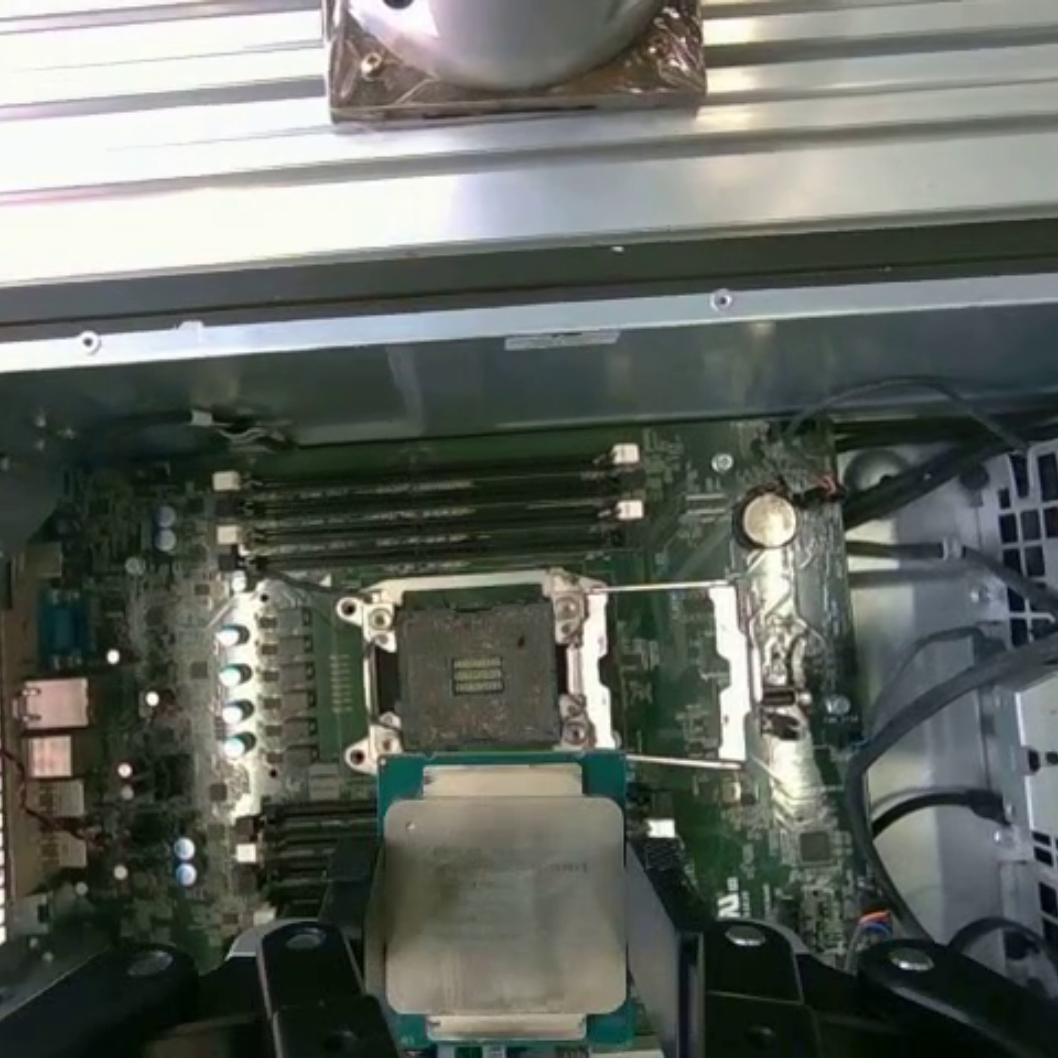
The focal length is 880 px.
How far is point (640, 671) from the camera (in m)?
0.33
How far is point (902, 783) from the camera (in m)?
0.34
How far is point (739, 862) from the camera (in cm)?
32.3
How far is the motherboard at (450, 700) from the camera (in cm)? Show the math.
Actual size ≈ 29.6 cm
Opposite edges: (37, 717), (851, 685)
Size in the image = √((851 − 37)² + (717 − 685)²) = 815 px
Distance from the camera = focal length × actual size / size in the image = 880 × 29.6 / 815 = 32.0 cm
